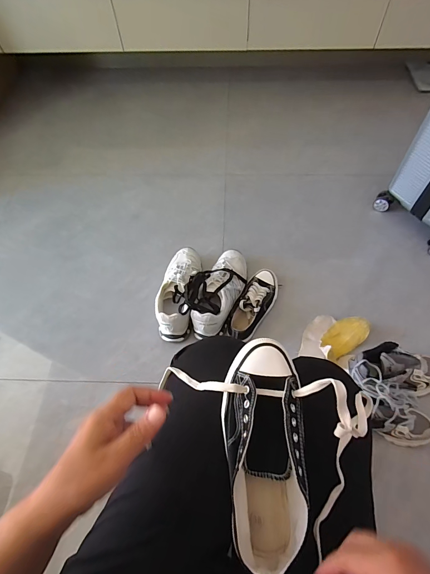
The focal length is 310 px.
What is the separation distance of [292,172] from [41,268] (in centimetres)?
94.6

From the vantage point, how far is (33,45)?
1391 millimetres

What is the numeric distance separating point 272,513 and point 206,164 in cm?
120.0

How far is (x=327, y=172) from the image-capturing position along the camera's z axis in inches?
47.47

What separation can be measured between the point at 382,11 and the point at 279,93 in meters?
0.47

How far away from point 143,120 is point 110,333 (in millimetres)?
1140

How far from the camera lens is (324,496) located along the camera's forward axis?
32.9cm

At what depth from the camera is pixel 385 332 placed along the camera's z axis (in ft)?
3.00

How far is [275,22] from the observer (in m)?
1.28

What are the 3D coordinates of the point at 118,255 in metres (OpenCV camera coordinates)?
(-0.304, -0.095, 1.001)

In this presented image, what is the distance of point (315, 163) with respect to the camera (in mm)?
1243

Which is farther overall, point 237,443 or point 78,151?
point 78,151

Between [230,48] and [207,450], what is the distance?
1555 mm

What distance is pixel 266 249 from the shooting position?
1.01m

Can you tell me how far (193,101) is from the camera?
1.56 meters

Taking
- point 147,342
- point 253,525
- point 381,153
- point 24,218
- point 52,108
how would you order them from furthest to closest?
point 52,108
point 381,153
point 24,218
point 147,342
point 253,525

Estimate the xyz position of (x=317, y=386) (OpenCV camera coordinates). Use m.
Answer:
(0.113, 0.111, 0.339)

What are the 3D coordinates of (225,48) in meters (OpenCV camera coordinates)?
(0.044, -0.994, 1.363)

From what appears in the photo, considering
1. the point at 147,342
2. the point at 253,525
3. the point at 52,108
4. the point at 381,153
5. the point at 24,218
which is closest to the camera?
the point at 253,525

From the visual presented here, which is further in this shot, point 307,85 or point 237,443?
point 307,85

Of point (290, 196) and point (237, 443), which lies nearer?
point (237, 443)

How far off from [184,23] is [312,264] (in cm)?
112.9

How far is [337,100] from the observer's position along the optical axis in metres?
1.49
